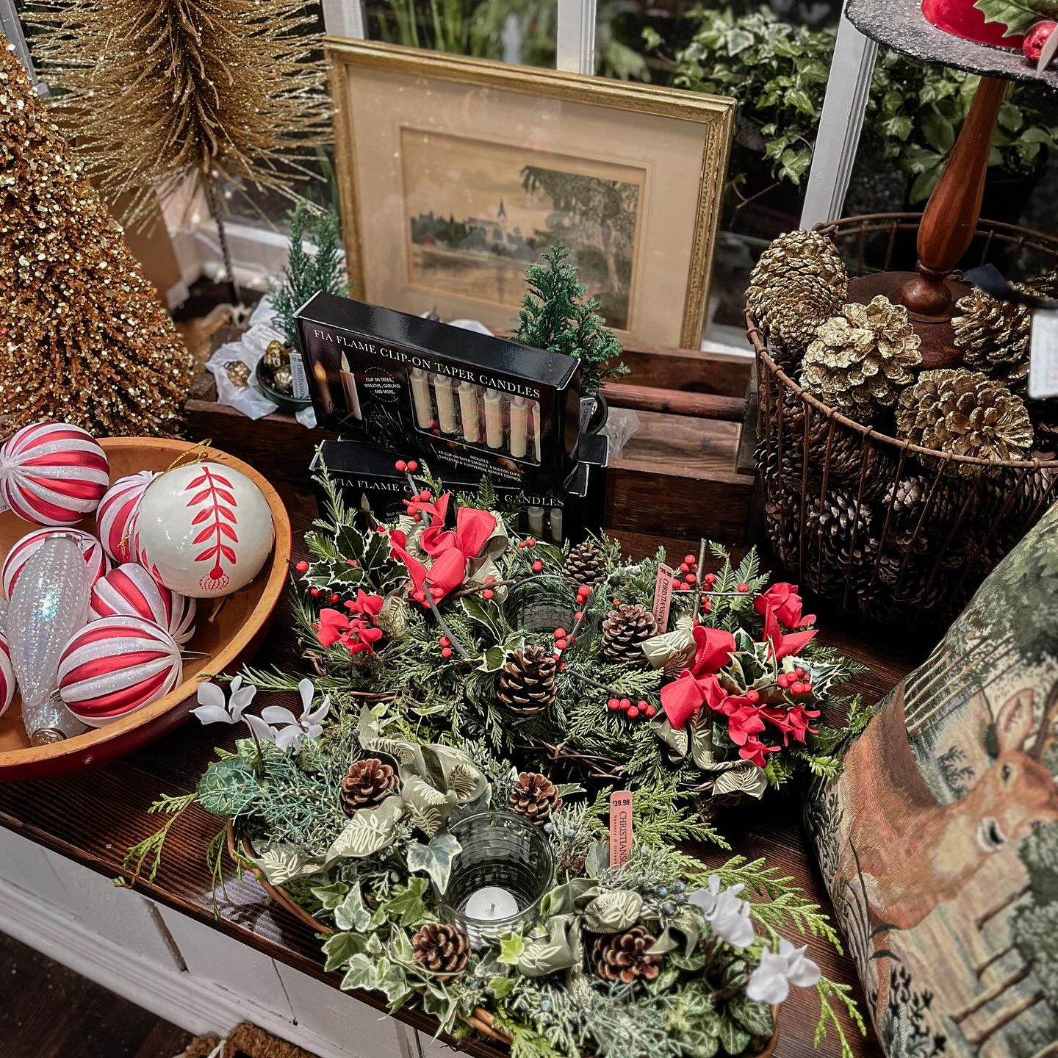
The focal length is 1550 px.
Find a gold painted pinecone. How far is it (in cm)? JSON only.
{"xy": [964, 417], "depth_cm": 87.5}
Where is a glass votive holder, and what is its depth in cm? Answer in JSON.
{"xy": [495, 875], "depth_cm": 87.3}
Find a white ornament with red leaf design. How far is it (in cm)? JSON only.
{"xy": [203, 530], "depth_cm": 93.2}
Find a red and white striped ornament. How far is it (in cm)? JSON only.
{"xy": [117, 668], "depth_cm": 90.6}
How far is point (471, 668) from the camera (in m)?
0.93
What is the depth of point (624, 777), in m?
0.91
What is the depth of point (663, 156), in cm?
109.5
